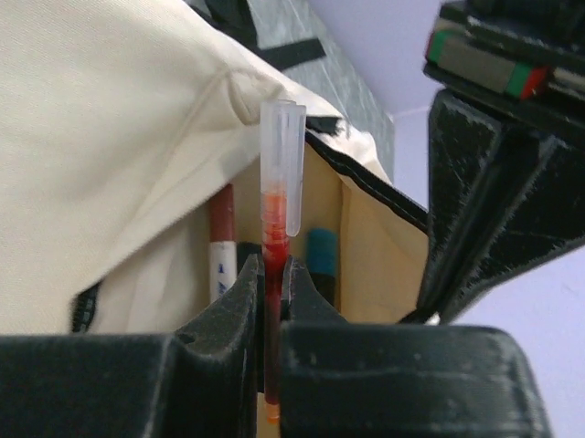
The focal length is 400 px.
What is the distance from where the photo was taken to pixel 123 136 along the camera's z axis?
0.544 ft

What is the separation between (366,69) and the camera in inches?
23.37

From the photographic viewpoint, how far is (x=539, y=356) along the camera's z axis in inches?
17.20

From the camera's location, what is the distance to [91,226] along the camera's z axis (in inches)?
6.39

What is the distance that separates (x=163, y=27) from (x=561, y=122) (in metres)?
0.151

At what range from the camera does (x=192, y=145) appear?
0.174m

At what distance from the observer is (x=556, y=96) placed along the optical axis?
0.290 ft

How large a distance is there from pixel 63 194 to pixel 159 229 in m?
0.040

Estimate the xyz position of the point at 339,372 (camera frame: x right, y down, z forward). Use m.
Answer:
(0.004, 0.012, 0.032)

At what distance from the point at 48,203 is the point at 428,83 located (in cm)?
59.3

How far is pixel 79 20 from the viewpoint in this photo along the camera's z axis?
147 mm

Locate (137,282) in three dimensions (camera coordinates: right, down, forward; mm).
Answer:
(-69, 28, 178)

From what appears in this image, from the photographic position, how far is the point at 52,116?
0.149 m

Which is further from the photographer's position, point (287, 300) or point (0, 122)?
point (0, 122)

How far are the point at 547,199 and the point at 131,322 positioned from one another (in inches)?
6.42

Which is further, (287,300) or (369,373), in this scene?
(287,300)

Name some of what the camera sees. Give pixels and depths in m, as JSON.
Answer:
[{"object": "red pen", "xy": [281, 164], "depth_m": 0.126}, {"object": "white pen barrel", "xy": [220, 263], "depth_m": 0.192}]

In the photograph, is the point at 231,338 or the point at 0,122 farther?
the point at 0,122
